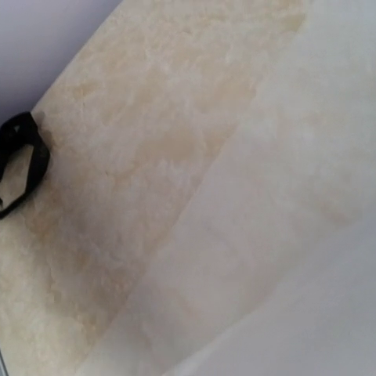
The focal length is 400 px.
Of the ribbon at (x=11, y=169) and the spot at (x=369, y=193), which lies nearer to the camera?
The spot at (x=369, y=193)

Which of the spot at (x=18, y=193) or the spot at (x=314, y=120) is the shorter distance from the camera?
The spot at (x=314, y=120)

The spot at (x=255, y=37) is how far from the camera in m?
0.42 m

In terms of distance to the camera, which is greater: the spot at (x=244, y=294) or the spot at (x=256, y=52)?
The spot at (x=256, y=52)

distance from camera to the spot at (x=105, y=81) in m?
0.54 m

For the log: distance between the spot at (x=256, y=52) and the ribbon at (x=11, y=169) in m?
0.41 m

